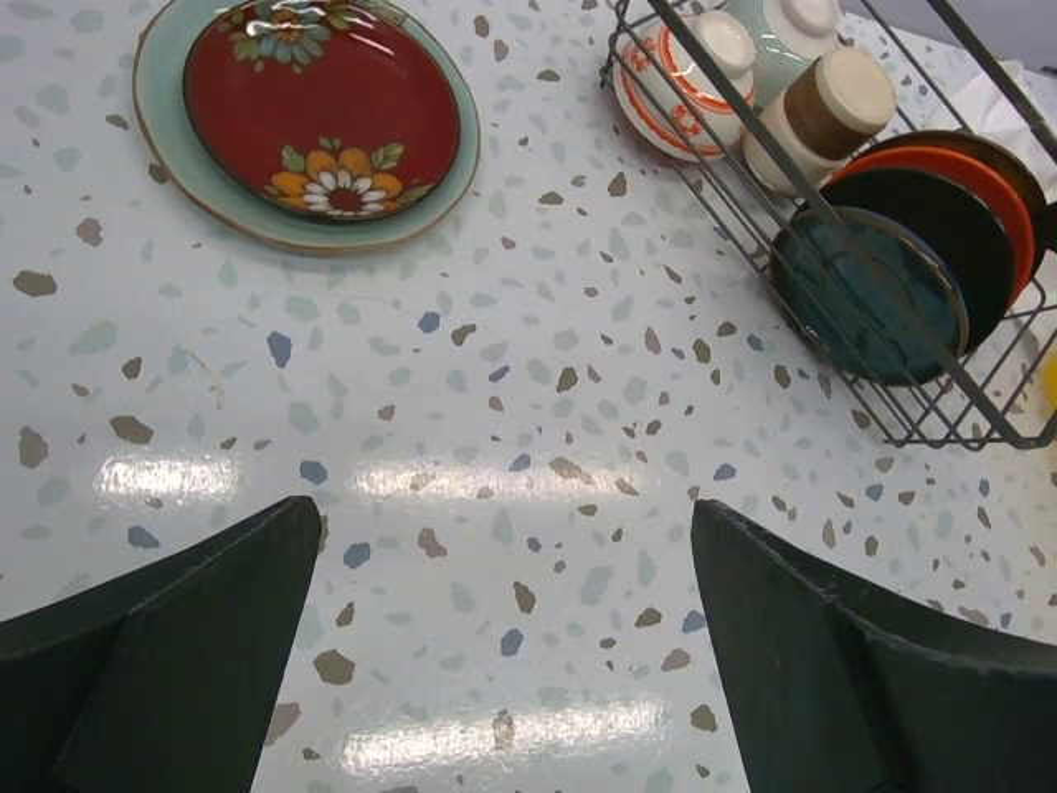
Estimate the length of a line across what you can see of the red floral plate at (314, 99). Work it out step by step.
Actual size ≈ 15.7 cm
Opposite edges: (187, 110), (456, 110)
Apparent size = 456 - 187 = 269 px
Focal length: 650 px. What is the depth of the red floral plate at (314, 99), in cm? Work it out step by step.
Distance = focal length · actual size / apparent size = 650 · 15.7 / 269 = 37.9 cm
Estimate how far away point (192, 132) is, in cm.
36.0
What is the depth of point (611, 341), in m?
0.442
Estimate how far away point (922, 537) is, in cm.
49.1
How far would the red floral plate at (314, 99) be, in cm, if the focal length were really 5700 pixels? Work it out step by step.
Distance = focal length · actual size / apparent size = 5700 · 15.7 / 269 = 332.7 cm
